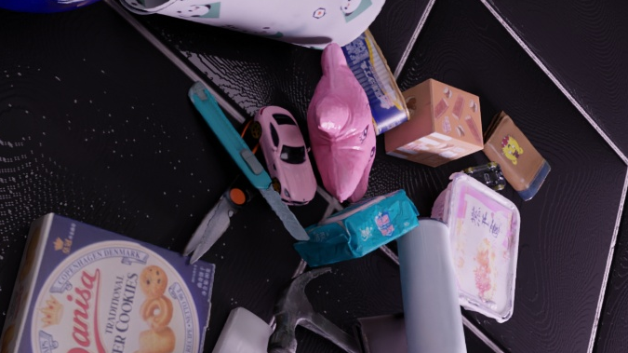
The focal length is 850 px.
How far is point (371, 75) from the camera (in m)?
1.06
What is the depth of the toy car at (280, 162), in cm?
95.7
